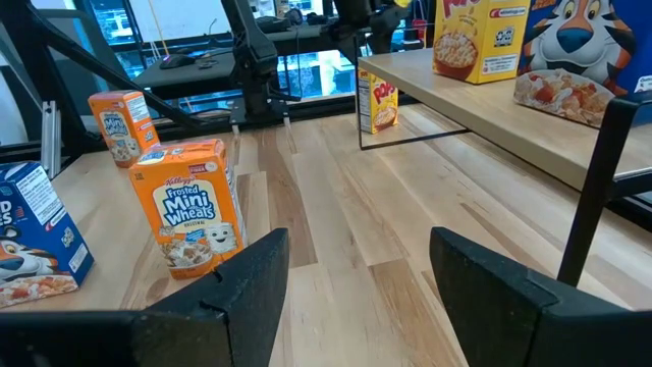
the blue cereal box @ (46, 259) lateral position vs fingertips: left: 27 centimeters
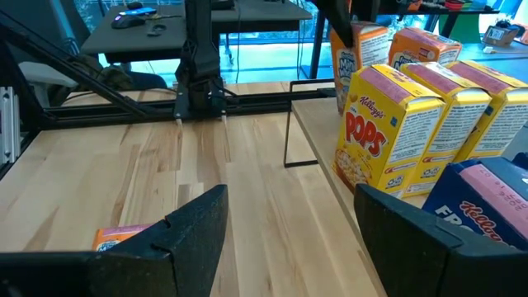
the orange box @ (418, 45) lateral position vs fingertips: right: 17 centimeters
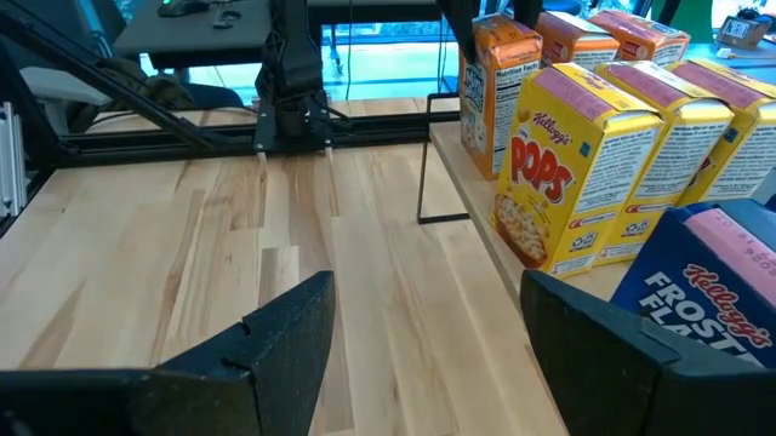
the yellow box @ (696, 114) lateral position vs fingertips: right: 15 centimeters
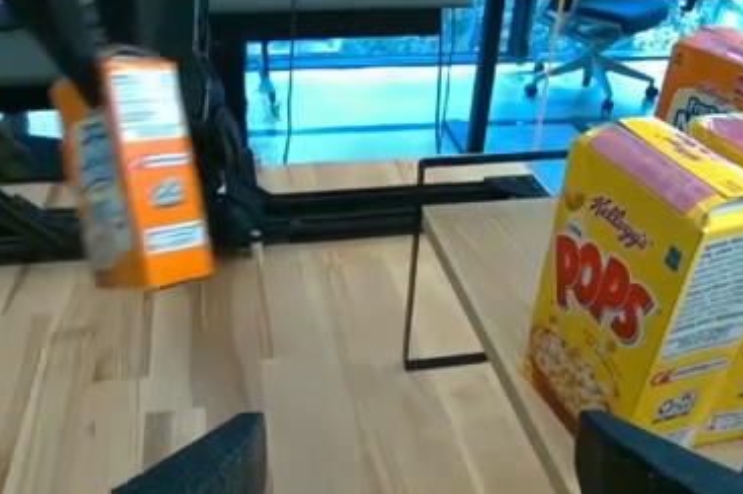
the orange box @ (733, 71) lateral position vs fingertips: right: 17 centimeters
